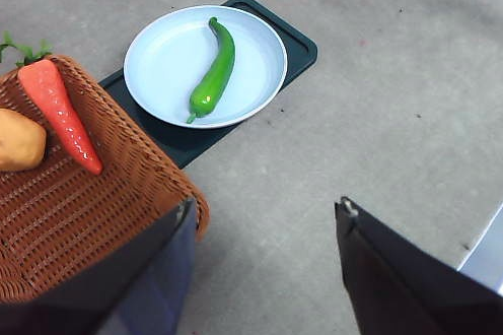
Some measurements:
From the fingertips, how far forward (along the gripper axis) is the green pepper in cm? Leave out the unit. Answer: 40.7
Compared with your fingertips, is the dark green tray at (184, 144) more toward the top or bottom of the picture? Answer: top
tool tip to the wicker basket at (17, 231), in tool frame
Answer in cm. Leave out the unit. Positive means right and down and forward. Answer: (-24.6, 19.1, 28.3)
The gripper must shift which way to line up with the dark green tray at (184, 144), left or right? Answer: left
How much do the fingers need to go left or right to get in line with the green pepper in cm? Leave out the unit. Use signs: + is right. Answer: -7.2
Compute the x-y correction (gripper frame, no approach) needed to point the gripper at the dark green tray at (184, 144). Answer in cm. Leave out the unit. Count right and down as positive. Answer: (-9.7, 14.0)
